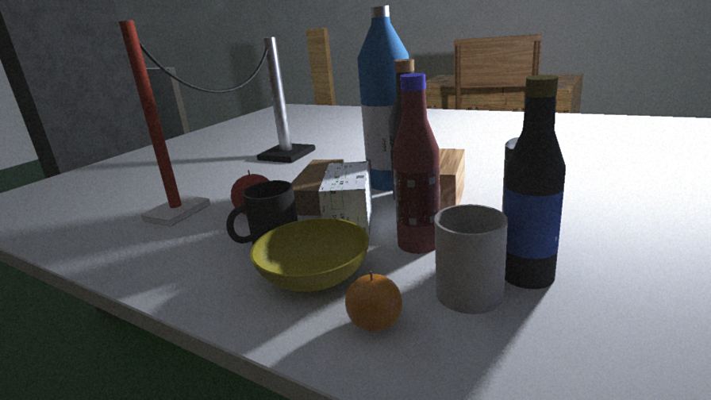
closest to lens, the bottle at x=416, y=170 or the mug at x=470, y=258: the mug
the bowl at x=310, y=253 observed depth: 0.613m
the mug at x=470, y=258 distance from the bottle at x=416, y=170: 0.148m
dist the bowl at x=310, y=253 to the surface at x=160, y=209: 0.339m
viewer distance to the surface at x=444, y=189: 0.681m
